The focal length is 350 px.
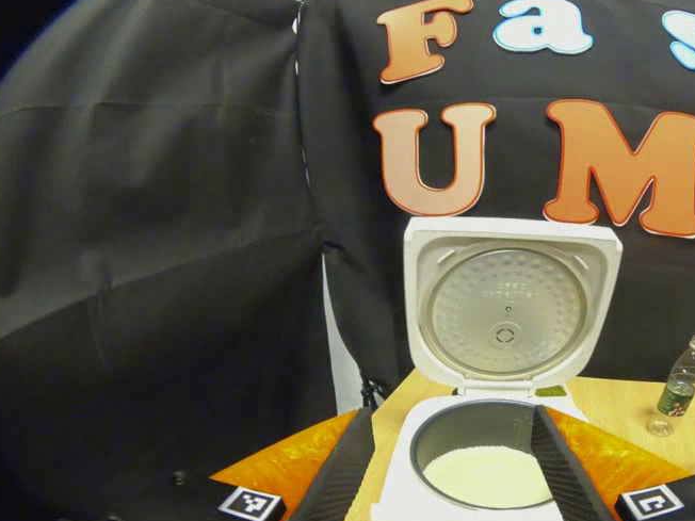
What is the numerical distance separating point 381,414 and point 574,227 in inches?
20.79

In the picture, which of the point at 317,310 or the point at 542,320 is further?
the point at 317,310

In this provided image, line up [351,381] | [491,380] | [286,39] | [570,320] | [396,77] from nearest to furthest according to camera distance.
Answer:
[570,320] < [491,380] < [396,77] < [286,39] < [351,381]

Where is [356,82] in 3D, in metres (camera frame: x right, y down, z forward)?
(-0.011, -0.579, 0.865)

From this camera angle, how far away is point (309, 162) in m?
0.989

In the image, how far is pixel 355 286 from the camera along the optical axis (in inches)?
41.79

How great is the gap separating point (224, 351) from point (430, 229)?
630 mm

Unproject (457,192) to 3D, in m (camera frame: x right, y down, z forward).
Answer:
(0.250, -0.184, 0.748)

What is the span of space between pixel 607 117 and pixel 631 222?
25.5 centimetres

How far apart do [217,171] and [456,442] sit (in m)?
0.767

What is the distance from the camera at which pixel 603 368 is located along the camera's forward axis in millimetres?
587

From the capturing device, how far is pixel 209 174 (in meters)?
0.712

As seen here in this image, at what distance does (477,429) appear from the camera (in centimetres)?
39.0

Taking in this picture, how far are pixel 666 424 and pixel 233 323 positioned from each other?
0.933 meters

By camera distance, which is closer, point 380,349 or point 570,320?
point 570,320

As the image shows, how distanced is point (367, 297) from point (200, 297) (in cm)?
53.6

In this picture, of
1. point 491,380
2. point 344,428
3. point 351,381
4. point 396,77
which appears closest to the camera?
point 344,428

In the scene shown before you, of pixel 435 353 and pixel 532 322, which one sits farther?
pixel 435 353

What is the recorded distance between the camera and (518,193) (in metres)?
0.649

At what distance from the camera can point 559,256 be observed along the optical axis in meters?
0.301

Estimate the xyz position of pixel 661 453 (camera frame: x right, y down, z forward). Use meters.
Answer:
(0.482, 0.370, 0.285)

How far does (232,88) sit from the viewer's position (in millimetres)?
736

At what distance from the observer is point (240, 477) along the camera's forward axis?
0.088 meters
